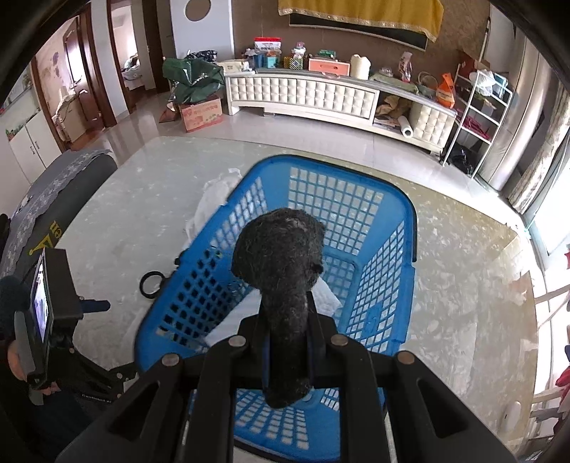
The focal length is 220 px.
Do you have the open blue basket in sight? yes
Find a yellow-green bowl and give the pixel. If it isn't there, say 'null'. null
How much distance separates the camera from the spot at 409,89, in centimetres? ~95.1 centimetres
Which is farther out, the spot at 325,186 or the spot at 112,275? the spot at 112,275
